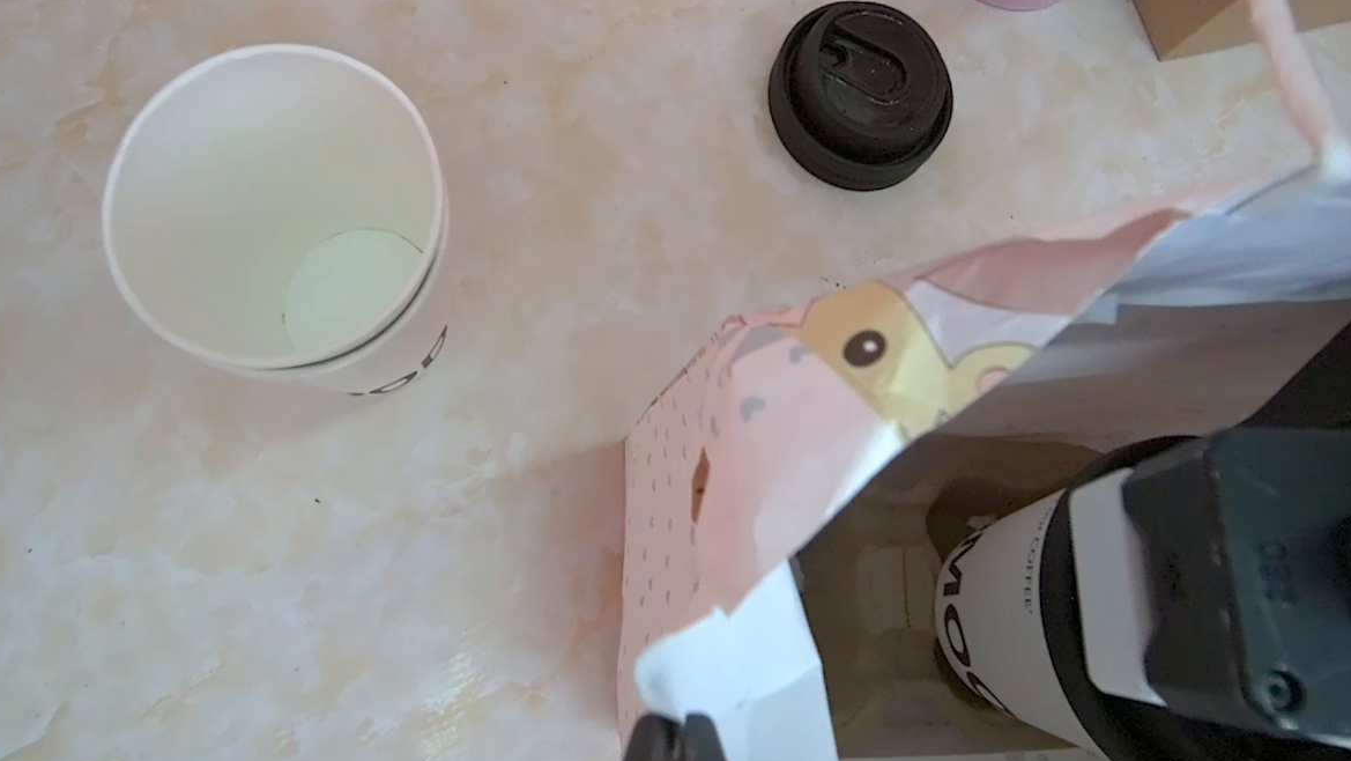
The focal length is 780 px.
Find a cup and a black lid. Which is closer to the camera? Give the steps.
Cup: at (276, 202), depth ~ 27.7 cm
Black lid: at (862, 82), depth ~ 36.6 cm
Compare the depths: 27.7 < 36.6
Closer to the camera: cup
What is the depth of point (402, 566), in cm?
31.1
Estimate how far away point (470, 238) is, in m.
0.348
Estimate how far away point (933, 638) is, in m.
0.313
